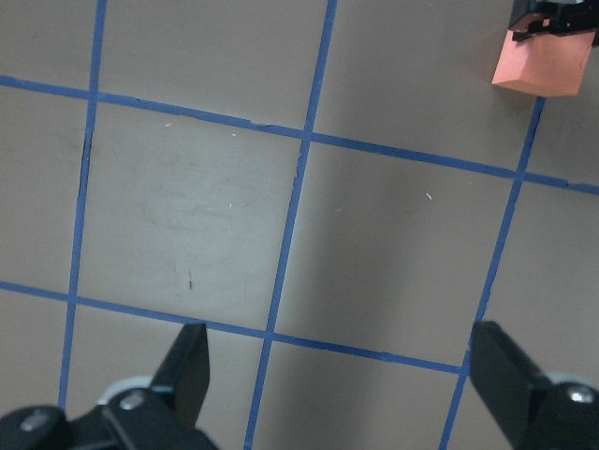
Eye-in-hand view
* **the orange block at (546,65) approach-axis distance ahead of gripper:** 29 centimetres
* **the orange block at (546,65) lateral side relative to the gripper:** right
